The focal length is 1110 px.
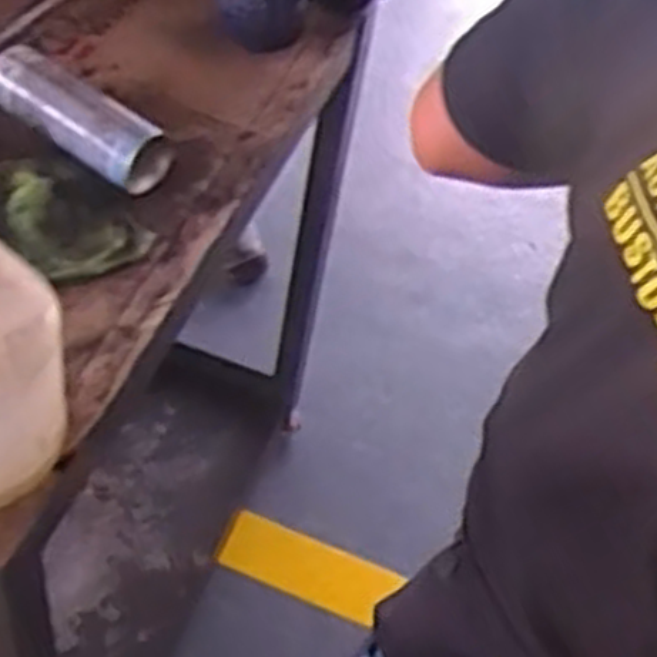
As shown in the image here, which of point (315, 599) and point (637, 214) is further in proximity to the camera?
point (315, 599)

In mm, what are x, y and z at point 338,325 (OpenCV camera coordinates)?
(18, -5, 2039)

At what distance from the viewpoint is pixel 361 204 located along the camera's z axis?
7.194 ft

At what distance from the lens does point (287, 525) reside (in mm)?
1809

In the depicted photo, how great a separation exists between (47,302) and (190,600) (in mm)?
963

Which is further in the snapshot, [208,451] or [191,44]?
[208,451]

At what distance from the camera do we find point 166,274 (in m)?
1.006

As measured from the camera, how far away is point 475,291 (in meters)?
2.220

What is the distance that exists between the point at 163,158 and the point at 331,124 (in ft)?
0.875

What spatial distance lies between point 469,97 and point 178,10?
2.251ft

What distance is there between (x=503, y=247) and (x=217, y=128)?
47.07 inches

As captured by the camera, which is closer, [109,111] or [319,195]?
[109,111]

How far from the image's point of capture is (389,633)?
4.869 feet

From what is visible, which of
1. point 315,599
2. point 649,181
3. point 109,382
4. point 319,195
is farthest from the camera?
point 315,599

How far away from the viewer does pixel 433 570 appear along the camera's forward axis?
50.19 inches

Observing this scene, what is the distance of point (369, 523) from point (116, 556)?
1.465 ft

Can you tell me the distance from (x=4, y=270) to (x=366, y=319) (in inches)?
56.13

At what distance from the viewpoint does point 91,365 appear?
3.075ft

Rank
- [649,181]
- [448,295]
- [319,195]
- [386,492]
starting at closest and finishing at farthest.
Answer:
[649,181] < [319,195] < [386,492] < [448,295]

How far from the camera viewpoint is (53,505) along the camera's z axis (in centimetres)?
85.0

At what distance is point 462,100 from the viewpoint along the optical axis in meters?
0.663

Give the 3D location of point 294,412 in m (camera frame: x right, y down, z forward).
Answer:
(-0.057, 0.140, 1.838)

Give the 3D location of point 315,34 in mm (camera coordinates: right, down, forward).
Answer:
(-15, -342, 1296)
